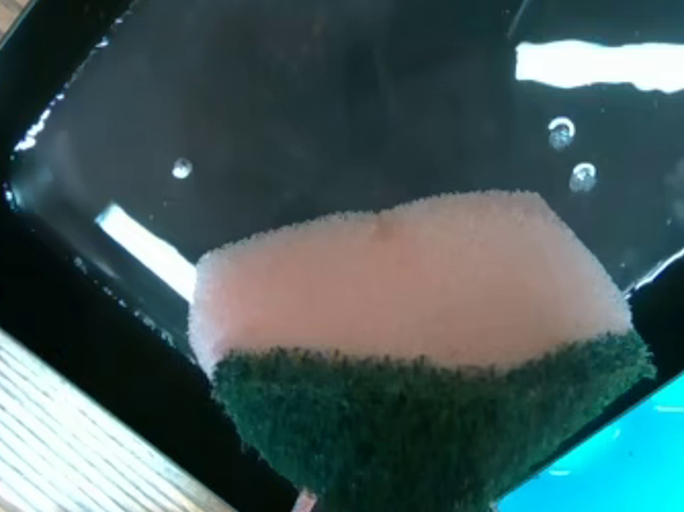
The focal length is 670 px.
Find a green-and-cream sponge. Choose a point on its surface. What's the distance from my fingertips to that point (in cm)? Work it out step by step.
Where the fingertips would meet: at (391, 490), depth ~ 9.5 cm
Green-and-cream sponge: at (416, 343), depth ~ 6.9 cm
Forward = object depth - fingertip depth = 6.9 - 9.5 = -2.6 cm
Right of the fingertips ~ 0.3 cm
Down from the fingertips ~ -2.5 cm
Distance = sqrt(forward**2 + right**2 + down**2) = sqrt((-2.6)**2 + 0.3**2 + (-2.5)**2) = 3.6 cm
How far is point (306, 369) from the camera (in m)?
0.067
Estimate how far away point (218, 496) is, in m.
0.210
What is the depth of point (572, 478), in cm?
25.0
